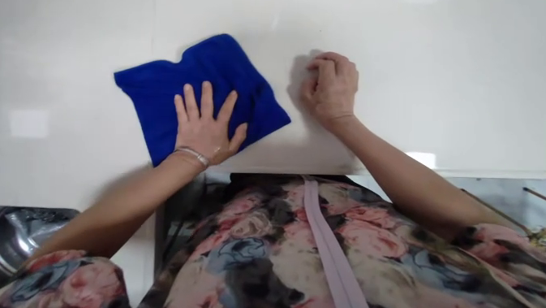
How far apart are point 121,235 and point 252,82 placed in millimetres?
312

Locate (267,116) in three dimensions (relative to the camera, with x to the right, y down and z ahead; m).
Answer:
(-0.008, -0.077, 0.414)

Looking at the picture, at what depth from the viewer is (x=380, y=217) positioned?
30.0cm

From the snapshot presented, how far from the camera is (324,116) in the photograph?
39.5cm

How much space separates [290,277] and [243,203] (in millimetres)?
170

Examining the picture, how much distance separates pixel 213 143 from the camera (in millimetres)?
399

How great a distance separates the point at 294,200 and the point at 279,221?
56 mm

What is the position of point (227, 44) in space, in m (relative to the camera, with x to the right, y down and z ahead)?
(-0.069, -0.224, 0.374)

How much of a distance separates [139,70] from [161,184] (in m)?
0.225

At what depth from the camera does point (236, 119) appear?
0.410 meters

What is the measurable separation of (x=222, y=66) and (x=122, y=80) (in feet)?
0.527

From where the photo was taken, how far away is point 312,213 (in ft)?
1.086

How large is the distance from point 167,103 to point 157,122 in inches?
1.63

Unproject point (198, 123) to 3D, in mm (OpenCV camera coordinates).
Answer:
(-114, -60, 395)

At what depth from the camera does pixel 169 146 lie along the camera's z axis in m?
0.408

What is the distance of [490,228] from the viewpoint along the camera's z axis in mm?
306

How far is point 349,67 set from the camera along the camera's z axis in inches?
14.78

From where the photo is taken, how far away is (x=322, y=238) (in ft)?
0.890
